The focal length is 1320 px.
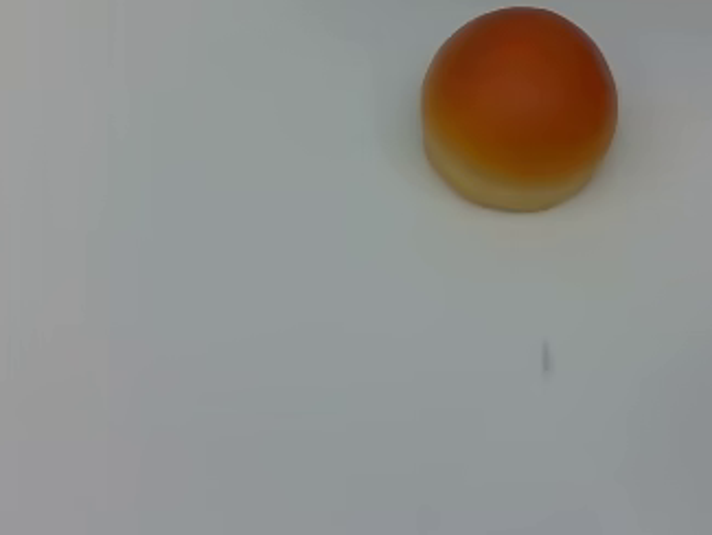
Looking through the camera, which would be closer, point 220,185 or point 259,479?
point 259,479

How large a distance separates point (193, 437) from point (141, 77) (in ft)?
0.478

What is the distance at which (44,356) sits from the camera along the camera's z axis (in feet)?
1.383

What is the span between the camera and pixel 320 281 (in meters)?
0.437

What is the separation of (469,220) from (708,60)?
0.383 feet

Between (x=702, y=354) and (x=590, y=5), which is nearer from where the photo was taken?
(x=702, y=354)

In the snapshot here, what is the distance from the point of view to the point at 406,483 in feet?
1.312

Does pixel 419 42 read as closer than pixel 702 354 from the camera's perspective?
No

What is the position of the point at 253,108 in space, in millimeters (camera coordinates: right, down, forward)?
(-37, -57, 476)

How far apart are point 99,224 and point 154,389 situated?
66mm

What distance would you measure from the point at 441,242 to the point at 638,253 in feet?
0.216

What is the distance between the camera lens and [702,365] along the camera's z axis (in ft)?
1.385

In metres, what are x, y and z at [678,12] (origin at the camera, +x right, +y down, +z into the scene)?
(0.122, -0.097, 0.503)

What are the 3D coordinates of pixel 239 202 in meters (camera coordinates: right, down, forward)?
(-0.040, -0.022, 0.454)

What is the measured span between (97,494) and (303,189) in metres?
0.126

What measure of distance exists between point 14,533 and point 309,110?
0.585 feet

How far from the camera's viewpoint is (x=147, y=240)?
0.445 meters

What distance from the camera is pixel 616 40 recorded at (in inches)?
19.49

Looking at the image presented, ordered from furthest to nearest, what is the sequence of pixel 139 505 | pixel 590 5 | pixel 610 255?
1. pixel 590 5
2. pixel 610 255
3. pixel 139 505

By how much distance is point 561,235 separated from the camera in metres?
0.448

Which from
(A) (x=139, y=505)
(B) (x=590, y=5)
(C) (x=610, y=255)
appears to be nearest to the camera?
(A) (x=139, y=505)

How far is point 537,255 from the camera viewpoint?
1.454 feet

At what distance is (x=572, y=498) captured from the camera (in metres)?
0.398
